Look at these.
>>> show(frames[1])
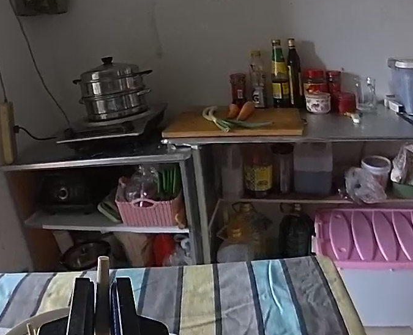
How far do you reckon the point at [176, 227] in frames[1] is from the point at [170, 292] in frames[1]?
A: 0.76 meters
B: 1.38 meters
A

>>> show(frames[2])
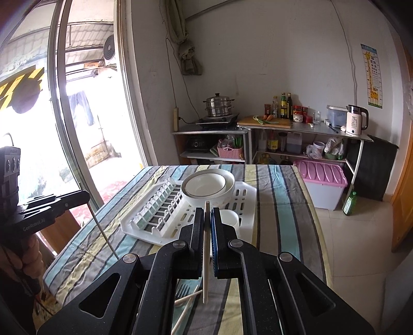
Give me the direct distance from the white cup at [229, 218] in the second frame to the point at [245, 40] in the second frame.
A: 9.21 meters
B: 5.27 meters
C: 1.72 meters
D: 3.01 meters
C

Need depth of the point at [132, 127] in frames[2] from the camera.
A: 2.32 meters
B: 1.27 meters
B

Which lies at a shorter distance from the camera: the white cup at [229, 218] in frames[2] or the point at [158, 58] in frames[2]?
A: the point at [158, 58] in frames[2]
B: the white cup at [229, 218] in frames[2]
B

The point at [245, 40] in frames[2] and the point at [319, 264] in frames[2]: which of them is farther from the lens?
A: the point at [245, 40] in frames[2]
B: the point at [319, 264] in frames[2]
A

